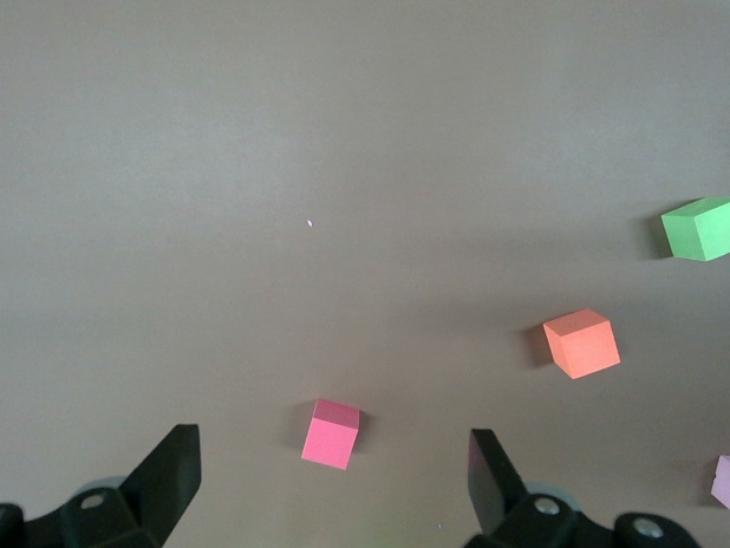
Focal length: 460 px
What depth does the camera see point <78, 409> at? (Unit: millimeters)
About 628 mm

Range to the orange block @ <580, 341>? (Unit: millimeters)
About 554 mm

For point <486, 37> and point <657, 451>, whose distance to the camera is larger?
Point <657, 451>

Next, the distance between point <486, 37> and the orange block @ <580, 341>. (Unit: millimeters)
About 387 mm

